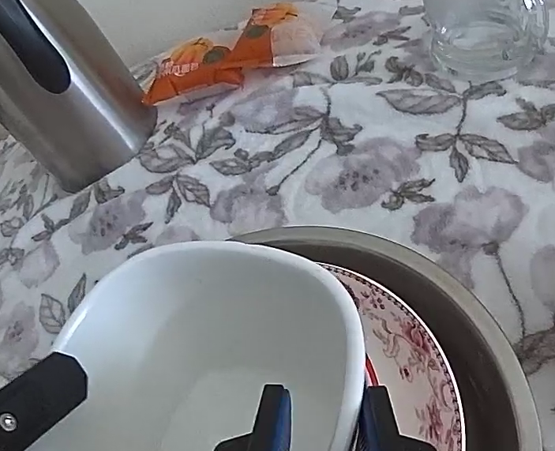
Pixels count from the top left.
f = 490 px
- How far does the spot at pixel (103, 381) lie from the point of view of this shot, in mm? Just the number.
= 161
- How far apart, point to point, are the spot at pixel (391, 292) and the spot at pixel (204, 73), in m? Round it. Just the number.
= 0.30
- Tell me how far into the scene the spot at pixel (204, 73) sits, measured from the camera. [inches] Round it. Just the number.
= 17
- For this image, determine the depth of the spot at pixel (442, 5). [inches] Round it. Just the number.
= 12
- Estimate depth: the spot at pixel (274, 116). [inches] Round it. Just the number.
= 15
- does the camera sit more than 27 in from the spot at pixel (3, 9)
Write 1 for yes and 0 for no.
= 0
